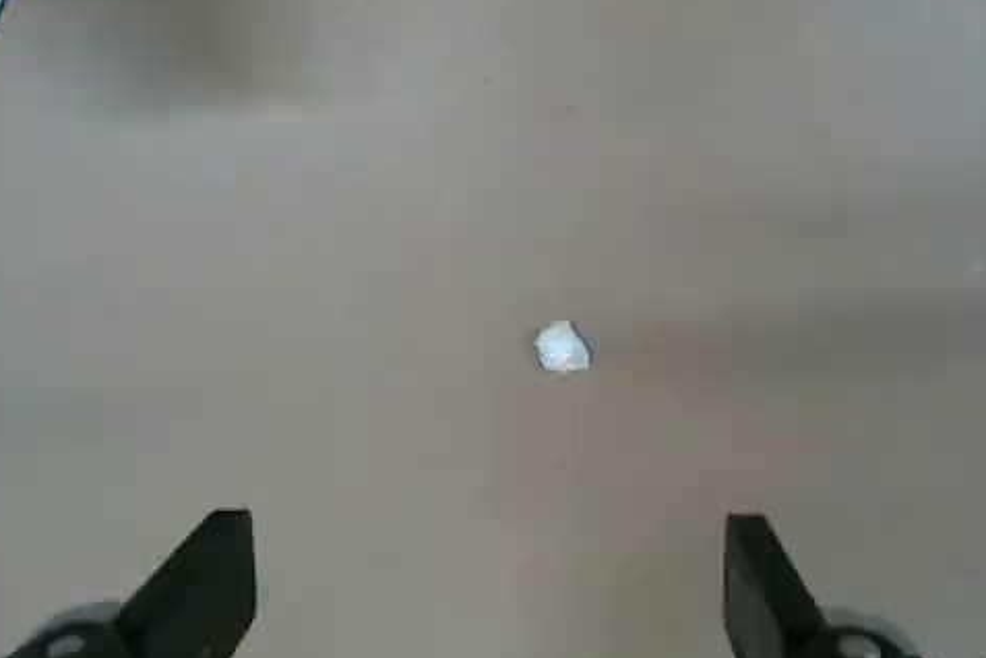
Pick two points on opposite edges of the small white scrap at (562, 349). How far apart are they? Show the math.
Physical size ≈ 3.4 cm
Edge pixels: (555, 321), (568, 371)
Size in the image = √((568 - 555)² + (371 - 321)²) = 52 px
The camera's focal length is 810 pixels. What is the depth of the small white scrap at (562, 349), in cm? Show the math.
Distance from the camera = focal length · physical size / size in the image = 810 · 3.4 / 52 = 53.0 cm
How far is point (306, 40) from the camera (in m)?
0.517
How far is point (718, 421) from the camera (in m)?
0.544
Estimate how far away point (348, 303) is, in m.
0.543
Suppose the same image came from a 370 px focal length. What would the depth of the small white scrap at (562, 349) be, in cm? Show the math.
Distance from the camera = focal length · physical size / size in the image = 370 · 3.4 / 52 = 24.2 cm
